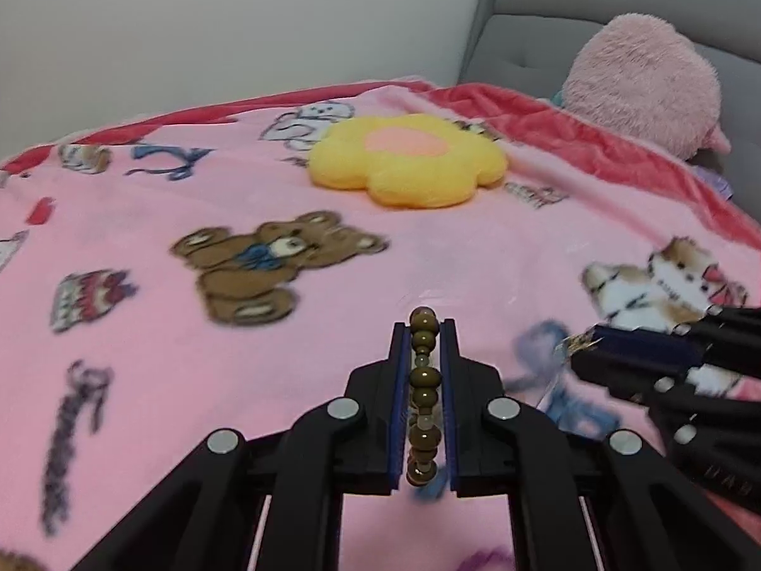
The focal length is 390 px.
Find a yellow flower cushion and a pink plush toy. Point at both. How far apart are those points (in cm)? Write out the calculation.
Yellow flower cushion: at (415, 161), depth: about 53.5 cm
Pink plush toy: at (639, 79), depth: about 71.1 cm
Gap in the image plane: about 54.5 cm
Depth gap = 71.1 - 53.5 = 17.6 cm
Straight-line distance = sqrt(gap in the image plane^2 + depth gap^2) = sqrt(54.5^2 + 17.6^2) = 57.3 cm
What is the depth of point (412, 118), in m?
0.707
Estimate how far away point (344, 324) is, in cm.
32.6
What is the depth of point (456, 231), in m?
0.466
